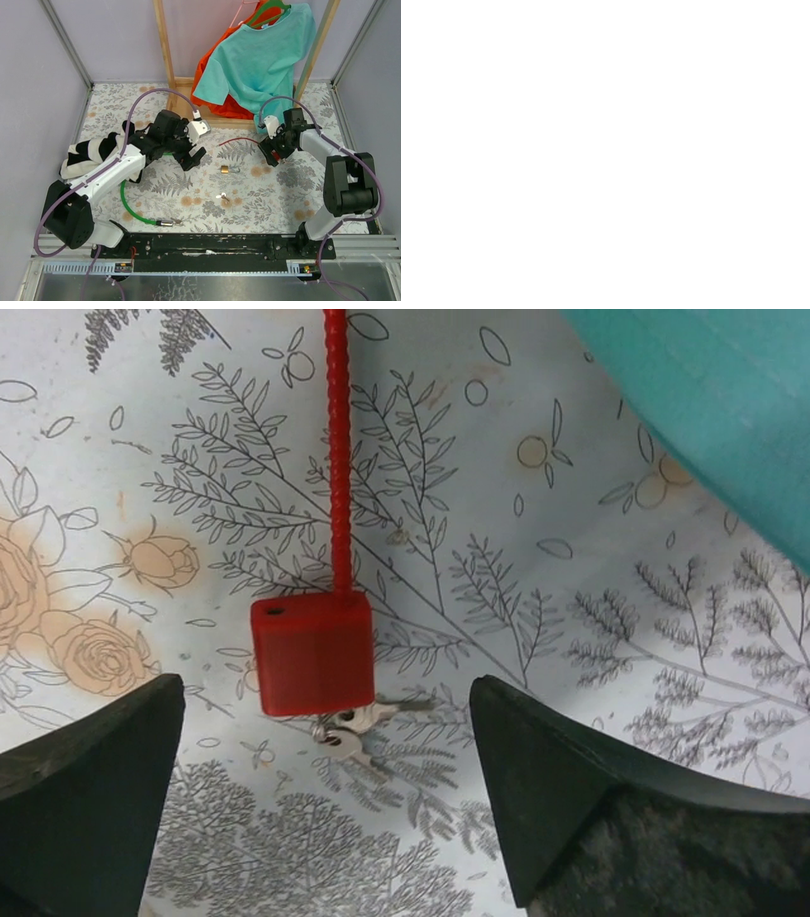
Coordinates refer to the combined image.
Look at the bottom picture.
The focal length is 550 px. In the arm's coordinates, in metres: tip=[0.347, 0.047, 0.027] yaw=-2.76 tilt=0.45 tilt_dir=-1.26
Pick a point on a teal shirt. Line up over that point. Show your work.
Teal shirt: at (751, 423)
Where the gripper would land: (325, 677)
Error right in the picture ≈ 0.062 m
Error up in the picture ≈ 0.071 m
Picture right, in the arm's axes = (cos(yaw), sin(yaw)) = (cos(-2.76), sin(-2.76)) = (-0.928, -0.372)
Picture up, in the arm's axes = (-sin(yaw), cos(yaw)) = (0.372, -0.928)
Move = error right × picture right + error up × picture up = 0.062 × (-0.928, -0.372) + 0.071 × (0.372, -0.928) = (-0.031, -0.089) m
New position = tip + move = (0.347, 0.047) + (-0.031, -0.089) = (0.316, -0.042) m
Distance to move = √((-0.031)² + (-0.089)²) = 0.094 m
Already lined up (within 0.02 m)? 0.094 ≥ 0.02, so no
